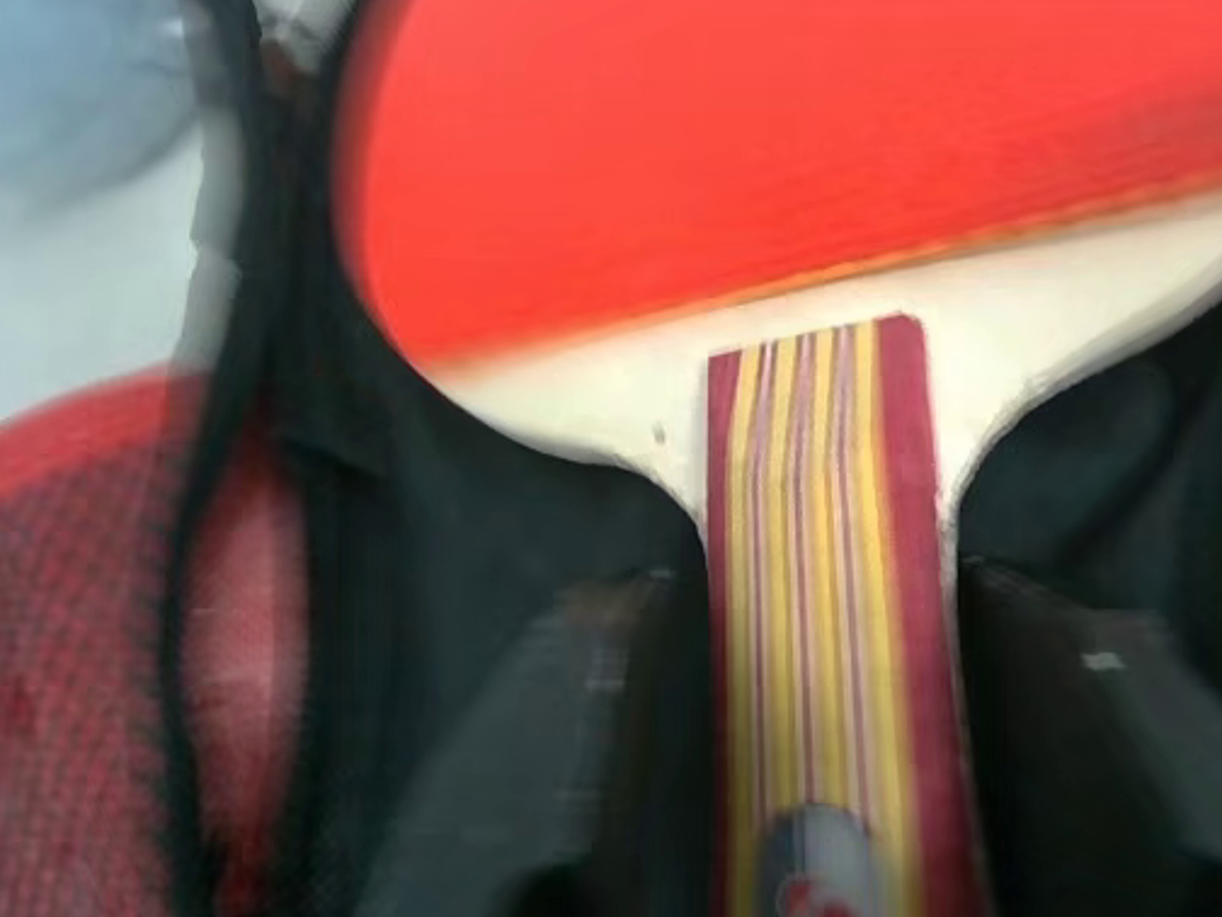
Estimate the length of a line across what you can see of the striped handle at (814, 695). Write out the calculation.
Actual span ≈ 2.3 cm
Opposite edges: (718, 695), (956, 695)
Span in the image = 956 - 718 = 238 px
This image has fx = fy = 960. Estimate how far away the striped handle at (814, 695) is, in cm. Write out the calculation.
Depth = focal length × actual span / span in the image = 960 × 2.3 / 238 = 9.3 cm
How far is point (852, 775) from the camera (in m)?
0.086
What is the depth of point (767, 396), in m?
0.106
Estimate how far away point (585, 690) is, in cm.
7.0
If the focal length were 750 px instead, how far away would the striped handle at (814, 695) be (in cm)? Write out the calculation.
Depth = focal length × actual span / span in the image = 750 × 2.3 / 238 = 7.2 cm
